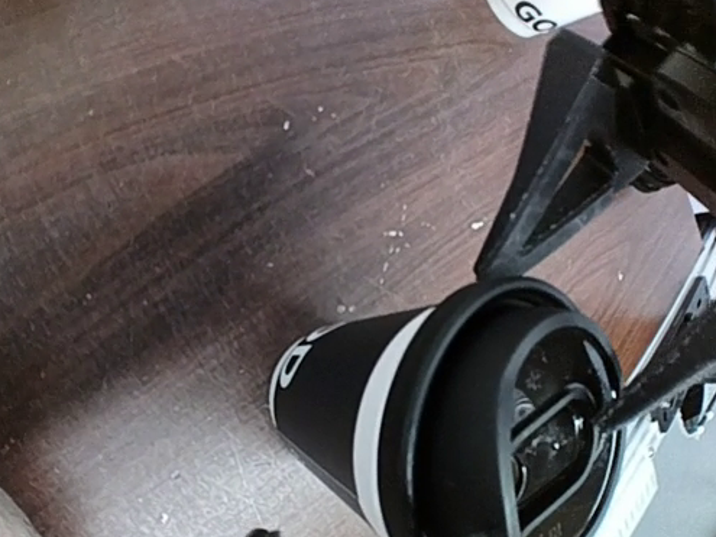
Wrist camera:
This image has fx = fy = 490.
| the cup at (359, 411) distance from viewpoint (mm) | 117 |
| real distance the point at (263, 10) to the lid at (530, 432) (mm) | 227 |
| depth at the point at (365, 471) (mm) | 104 |
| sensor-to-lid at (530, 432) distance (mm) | 102 |
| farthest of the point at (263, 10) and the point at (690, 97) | point at (263, 10) |
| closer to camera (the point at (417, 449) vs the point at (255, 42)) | point at (417, 449) |
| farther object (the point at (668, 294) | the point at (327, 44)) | point at (668, 294) |
